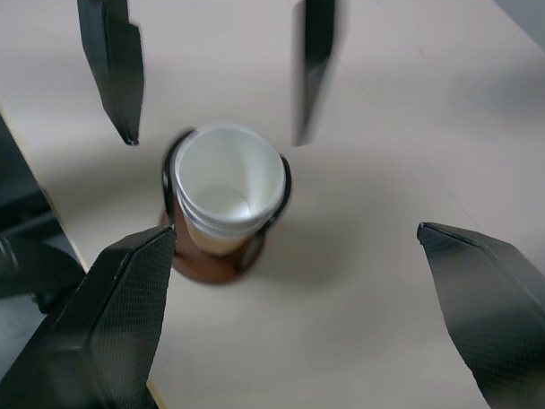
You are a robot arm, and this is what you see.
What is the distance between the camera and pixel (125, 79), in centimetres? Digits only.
13
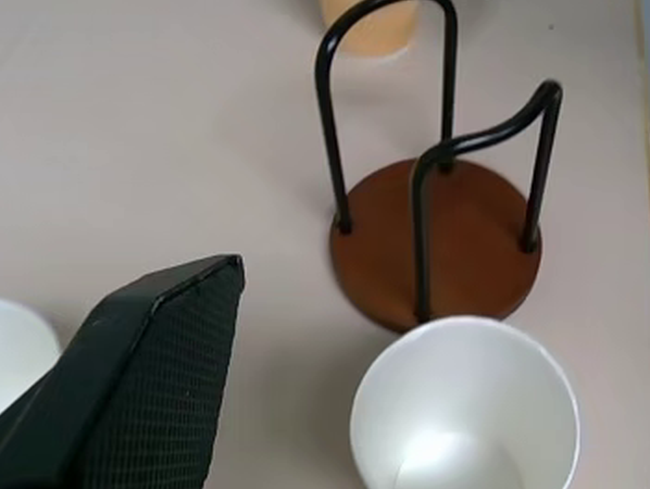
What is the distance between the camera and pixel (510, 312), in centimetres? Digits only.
34
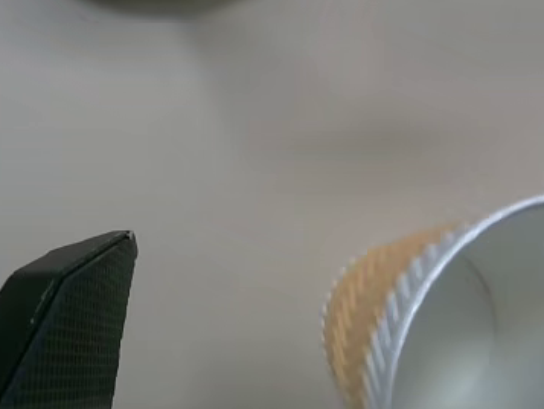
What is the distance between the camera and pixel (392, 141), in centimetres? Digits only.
19
